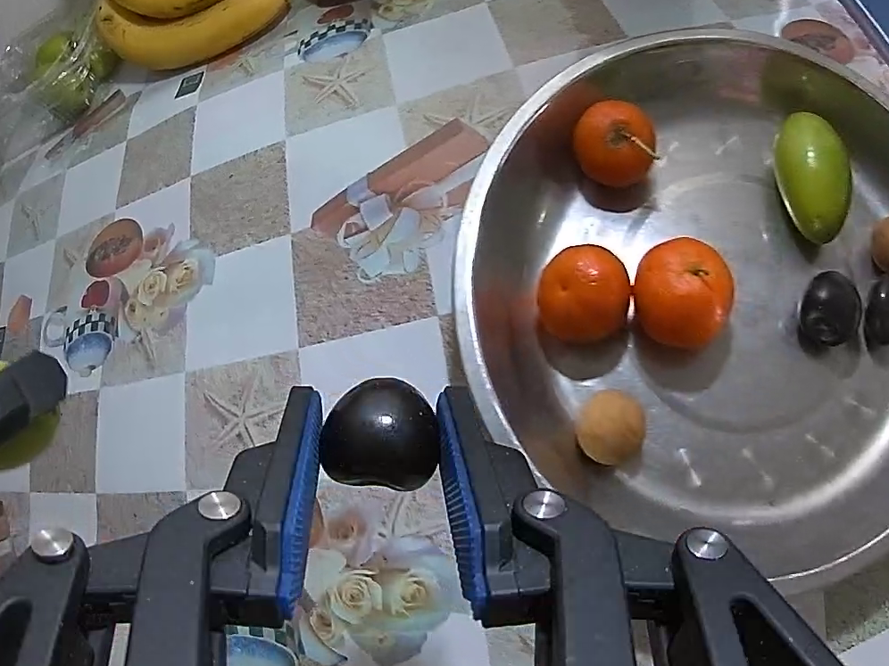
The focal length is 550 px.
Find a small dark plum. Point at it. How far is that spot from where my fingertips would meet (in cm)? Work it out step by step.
Where the fingertips would meet: pixel (376, 413), depth ≈ 12.9 cm
Small dark plum: pixel (382, 431), depth ≈ 10.8 cm
Ahead = object depth − fingertip depth = 10.8 − 12.9 = -2.1 cm
Right of the fingertips ≈ 0.1 cm
Down from the fingertips ≈ -0.2 cm
Straight-line distance = √(ahead² + right² + down²) = √((-2.1)² + 0.1² + (-0.2)²) = 2.1 cm
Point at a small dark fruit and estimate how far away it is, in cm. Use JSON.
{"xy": [828, 316], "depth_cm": 15.0}
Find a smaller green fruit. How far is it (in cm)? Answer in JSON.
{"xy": [35, 436], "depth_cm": 14.4}
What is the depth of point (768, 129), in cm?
20.2
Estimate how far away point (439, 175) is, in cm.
25.9
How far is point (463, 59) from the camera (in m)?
0.284
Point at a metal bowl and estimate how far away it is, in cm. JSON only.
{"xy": [778, 444], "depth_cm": 15.6}
